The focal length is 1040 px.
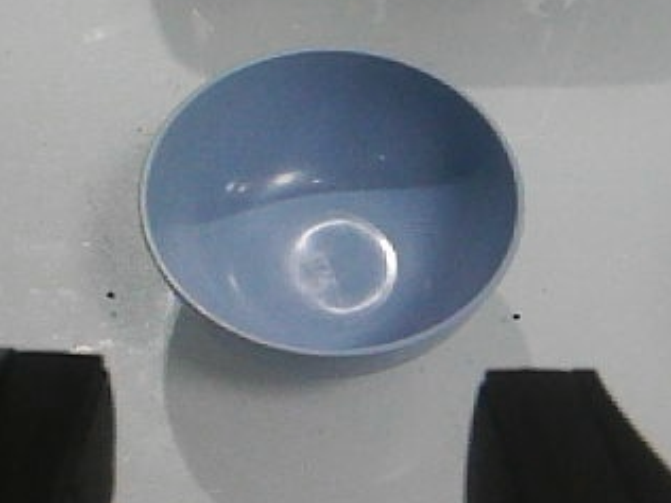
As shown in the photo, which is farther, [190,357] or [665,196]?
[665,196]

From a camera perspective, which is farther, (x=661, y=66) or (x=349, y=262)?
(x=661, y=66)

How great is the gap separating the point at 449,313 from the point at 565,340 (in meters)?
0.06

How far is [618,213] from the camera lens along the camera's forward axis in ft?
1.42

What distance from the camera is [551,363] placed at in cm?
39.5

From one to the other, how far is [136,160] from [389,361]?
15.5 centimetres

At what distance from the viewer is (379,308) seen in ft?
1.32

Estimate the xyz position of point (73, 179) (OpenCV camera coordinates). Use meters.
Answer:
(-0.111, -0.030, 0.436)

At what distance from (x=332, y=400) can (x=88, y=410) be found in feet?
0.93

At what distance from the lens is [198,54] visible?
0.48 m

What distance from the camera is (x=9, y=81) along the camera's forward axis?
1.521ft

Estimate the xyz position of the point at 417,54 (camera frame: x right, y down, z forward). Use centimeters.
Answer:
(3.8, -9.2, 48.1)

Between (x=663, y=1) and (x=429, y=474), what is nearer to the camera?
(x=429, y=474)

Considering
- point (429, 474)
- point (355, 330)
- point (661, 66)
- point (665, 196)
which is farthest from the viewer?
point (661, 66)

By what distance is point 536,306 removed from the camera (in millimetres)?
409

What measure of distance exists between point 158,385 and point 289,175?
0.338 feet

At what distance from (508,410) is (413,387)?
28.6cm

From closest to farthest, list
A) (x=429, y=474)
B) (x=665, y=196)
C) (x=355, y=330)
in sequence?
(x=429, y=474) → (x=355, y=330) → (x=665, y=196)

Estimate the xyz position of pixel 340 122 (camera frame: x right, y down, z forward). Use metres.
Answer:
(0.002, -0.053, 0.424)

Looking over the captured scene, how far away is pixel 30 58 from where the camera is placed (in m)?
0.47

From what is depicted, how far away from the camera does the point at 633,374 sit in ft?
1.29

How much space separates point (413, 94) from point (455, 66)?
0.08m

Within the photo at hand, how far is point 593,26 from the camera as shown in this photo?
0.49 m
